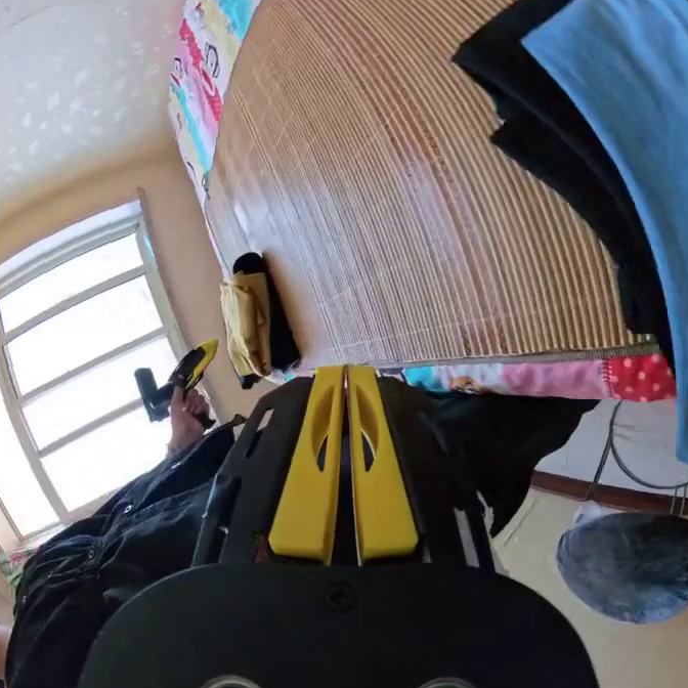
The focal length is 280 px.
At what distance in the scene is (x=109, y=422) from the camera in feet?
4.82

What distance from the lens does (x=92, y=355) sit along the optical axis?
1456 mm

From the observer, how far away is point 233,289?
0.81 m

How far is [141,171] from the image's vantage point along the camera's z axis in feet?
4.73

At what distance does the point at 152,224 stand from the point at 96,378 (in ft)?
3.51

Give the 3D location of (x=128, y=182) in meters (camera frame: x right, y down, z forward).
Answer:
(-1.410, -1.116, 1.410)

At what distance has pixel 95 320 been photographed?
1.48m

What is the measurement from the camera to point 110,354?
1502 mm

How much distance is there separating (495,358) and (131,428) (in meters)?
2.10

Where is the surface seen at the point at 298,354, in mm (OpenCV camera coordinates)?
(-143, 32, 881)

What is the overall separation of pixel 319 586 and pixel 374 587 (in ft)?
0.04

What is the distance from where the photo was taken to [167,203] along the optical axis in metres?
1.53

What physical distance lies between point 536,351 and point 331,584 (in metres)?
0.32

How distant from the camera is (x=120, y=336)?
5.106 feet

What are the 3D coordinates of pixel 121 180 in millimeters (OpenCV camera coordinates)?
(-1460, -1135, 1384)

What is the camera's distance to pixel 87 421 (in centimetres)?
139.5
